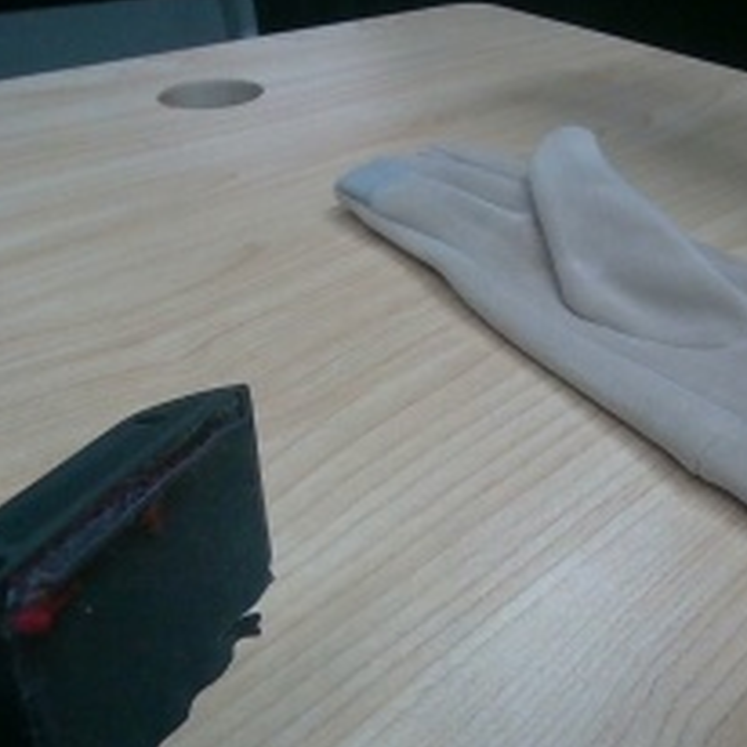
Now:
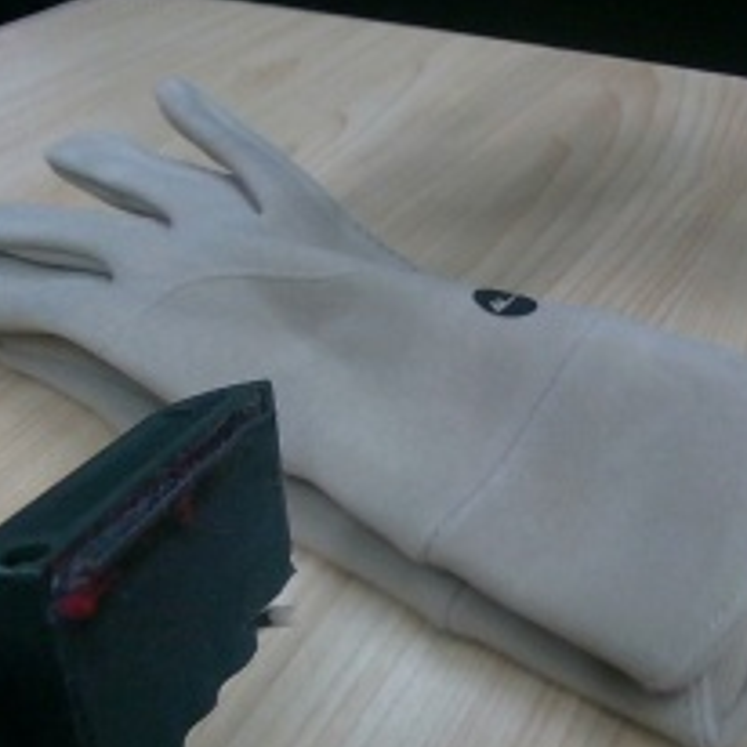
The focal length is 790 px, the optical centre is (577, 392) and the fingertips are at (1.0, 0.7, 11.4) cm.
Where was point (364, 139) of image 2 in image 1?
[665, 135]
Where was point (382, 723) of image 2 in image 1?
[632, 526]
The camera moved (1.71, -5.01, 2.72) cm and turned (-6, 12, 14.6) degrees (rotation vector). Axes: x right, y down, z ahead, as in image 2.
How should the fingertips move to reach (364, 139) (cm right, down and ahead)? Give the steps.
In image 1: (665, 135)
Lens distortion: small
Without the rotation = (665, 135) rotated by (6, -12, -14.6) degrees = (419, 45)
Shift in y = 45 − 139 = -94 px
Pixels from centre = 45 − 392 = -347 px
Depth = (focal length × move down − pixels from centre × move ahead) / shift = (790 × (-5.01) − (-347) × 2.72) / (-94) = (-3957.9 − (-943.84)) / (-94) = -3014.06 / (-94) = 32.1 cm
Right of the camera = (x − centre x) × depth / focal length = (364 − 577) × 32.1 / 790 = -8.7 cm
Down from the camera = (y − centre y) × depth / focal length = (139 − 392) × 32.1 / 790 = -10.3 cm
Offset = (right, down, depth) − fingertips = (-8.7, -10.3, 32.1) − (1.0, 0.7, 11.4) = (-9.7, -11.0, 20.7) cm
Is that point where the fingertips would close? no
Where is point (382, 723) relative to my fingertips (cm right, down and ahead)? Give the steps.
In image 1: (632, 526)
Lens distortion: small
Without the rotation = (632, 526) rotated by (6, -12, -14.6) degrees = (489, 446)
Shift in y = 446 − 723 = -277 px
Pixels from centre = 446 − 392 = 54 px
Depth = (focal length × move down − pixels from centre × move ahead) / shift = (790 × (-5.01) − 54 × 2.72) / (-277) = (-3957.9 − 146.88) / (-277) = -4104.78 / (-277) = 14.8 cm
Right of the camera = (x − centre x) × depth / focal length = (382 − 577) × 14.8 / 790 = -3.7 cm
Down from the camera = (y − centre y) × depth / focal length = (723 − 392) × 14.8 / 790 = 6.2 cm
Offset = (right, down, depth) − fingertips = (-3.7, 6.2, 14.8) − (1.0, 0.7, 11.4) = (-4.7, 5.5, 3.4) cm
Is that point where the fingertips would close? no
